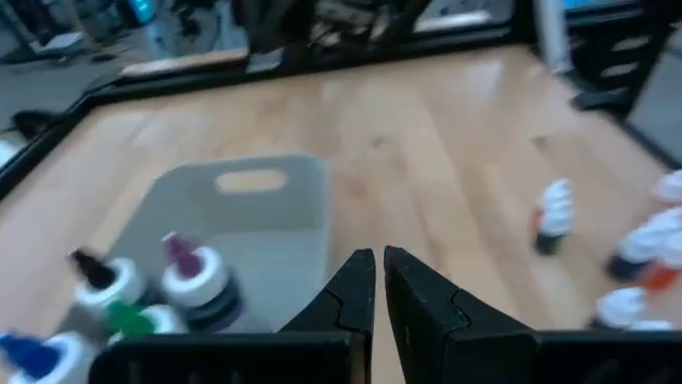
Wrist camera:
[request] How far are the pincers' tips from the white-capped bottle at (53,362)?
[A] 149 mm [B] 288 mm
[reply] A
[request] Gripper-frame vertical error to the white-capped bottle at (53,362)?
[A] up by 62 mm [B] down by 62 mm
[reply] B
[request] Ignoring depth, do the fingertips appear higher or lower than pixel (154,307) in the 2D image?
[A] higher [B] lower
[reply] A
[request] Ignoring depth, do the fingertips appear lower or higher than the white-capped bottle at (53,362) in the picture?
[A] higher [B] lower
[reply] A
